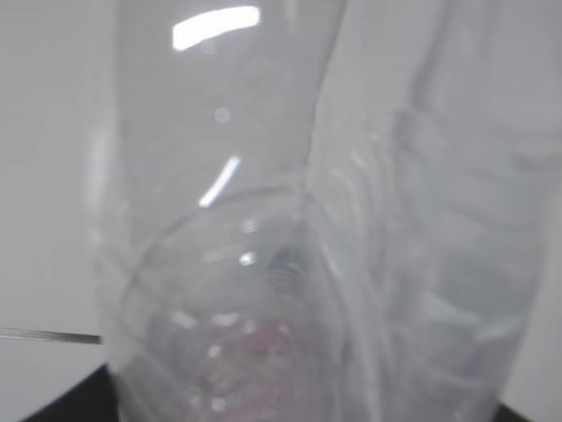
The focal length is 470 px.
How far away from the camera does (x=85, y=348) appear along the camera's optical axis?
0.35 m

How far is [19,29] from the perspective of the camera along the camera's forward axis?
0.34 metres

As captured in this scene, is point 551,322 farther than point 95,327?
No

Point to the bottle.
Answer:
(282,229)

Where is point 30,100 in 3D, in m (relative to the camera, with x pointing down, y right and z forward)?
(-0.081, -0.184, 0.344)

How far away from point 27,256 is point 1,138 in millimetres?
89

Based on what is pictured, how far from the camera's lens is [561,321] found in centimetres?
27.8

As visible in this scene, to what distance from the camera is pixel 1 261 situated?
34.2cm

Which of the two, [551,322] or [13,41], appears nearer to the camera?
[551,322]

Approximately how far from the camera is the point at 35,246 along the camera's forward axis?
343 mm

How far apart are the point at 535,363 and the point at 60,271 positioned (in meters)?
0.32

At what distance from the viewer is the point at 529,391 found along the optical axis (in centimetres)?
29.5

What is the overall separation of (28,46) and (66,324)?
8.05 inches

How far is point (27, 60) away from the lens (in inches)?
13.46

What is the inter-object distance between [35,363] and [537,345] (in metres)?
0.34

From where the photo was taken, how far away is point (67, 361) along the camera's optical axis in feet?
1.14

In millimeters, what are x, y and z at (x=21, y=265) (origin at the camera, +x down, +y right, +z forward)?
(39, -188, 342)
